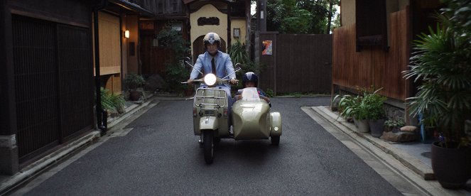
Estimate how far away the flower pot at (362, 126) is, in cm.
927.3
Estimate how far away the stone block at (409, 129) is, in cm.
804.7
